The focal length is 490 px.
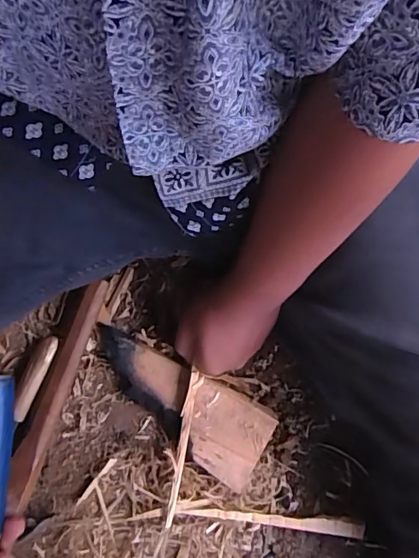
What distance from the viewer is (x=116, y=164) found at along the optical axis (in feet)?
1.204

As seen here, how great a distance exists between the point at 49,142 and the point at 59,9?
5.50 inches

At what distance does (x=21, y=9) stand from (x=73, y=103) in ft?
0.241

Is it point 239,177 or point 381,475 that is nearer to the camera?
point 239,177

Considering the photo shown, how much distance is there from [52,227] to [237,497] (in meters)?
0.339

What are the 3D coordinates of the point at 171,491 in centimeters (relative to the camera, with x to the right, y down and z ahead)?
(-3.8, 21.5, 49.4)

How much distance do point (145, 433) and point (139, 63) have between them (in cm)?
39.2

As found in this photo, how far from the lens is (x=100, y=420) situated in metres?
0.524

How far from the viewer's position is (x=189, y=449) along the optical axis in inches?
19.77

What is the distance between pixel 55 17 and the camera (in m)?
0.243

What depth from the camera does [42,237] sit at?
15.44 inches

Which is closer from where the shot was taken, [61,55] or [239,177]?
[61,55]

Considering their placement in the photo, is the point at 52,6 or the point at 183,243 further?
the point at 183,243

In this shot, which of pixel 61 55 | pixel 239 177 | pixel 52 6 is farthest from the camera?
pixel 239 177

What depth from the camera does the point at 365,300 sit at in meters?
0.382

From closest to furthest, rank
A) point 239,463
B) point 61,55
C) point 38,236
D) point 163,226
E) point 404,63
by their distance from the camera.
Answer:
point 404,63
point 61,55
point 38,236
point 163,226
point 239,463

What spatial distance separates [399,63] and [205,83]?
85 mm

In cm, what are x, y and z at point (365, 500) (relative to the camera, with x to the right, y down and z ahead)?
(16.6, 23.6, 52.0)

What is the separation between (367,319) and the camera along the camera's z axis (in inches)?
15.09

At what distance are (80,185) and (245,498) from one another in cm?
36.4

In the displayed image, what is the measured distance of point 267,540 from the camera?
0.519 metres

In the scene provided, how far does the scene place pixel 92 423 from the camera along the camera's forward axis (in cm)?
52.4

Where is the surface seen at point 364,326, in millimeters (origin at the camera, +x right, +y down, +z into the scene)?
(123, 37, 386)
